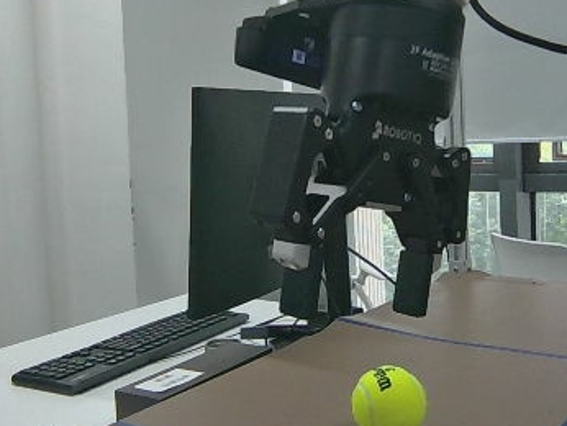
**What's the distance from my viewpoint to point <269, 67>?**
0.457 metres

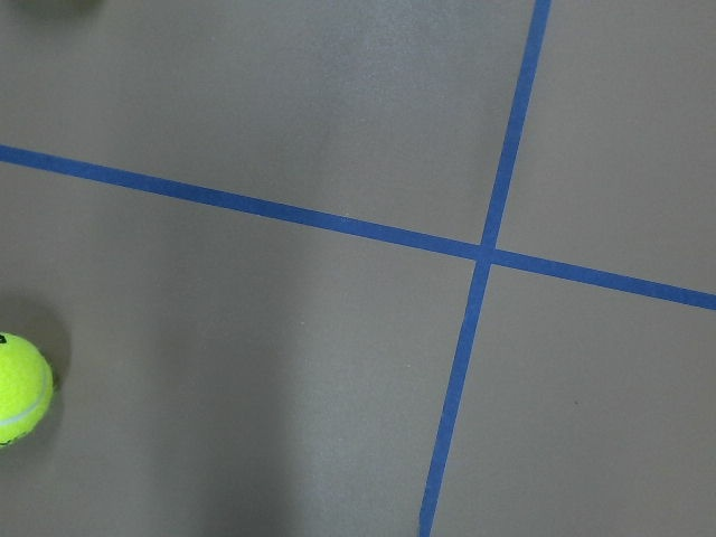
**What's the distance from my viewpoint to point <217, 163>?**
0.329 metres

